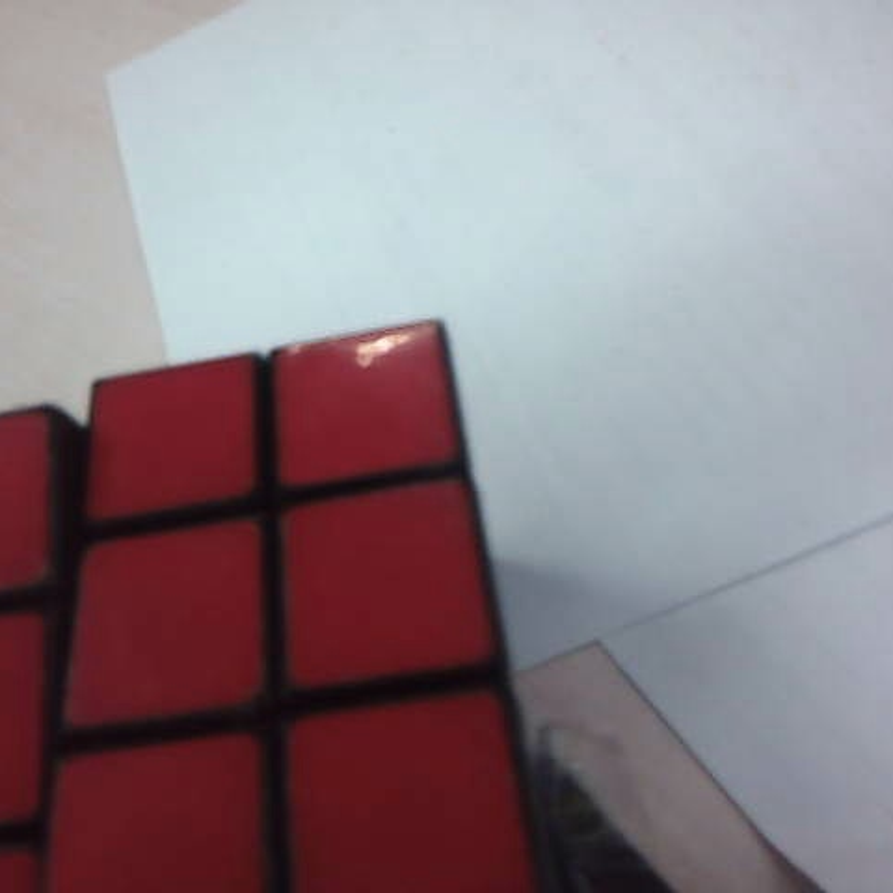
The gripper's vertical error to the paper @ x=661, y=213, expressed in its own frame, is 0.036 metres up.
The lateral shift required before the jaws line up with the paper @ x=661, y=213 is 0.065 metres right.
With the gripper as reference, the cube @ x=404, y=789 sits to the right.
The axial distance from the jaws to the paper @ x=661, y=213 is 0.096 metres.
